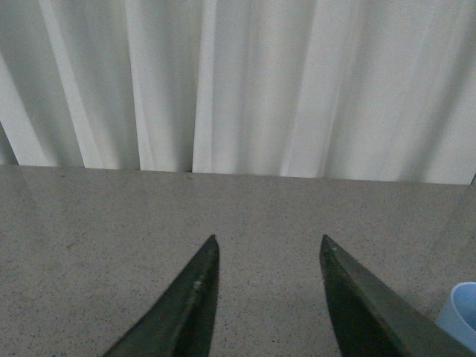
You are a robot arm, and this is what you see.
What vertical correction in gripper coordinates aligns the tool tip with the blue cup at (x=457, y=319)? Down by 19 cm.
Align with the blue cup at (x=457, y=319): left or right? Right.
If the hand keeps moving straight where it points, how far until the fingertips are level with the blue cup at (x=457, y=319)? 11 cm.
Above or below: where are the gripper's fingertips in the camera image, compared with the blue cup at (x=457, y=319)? Above.
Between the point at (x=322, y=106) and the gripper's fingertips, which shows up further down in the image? The gripper's fingertips.
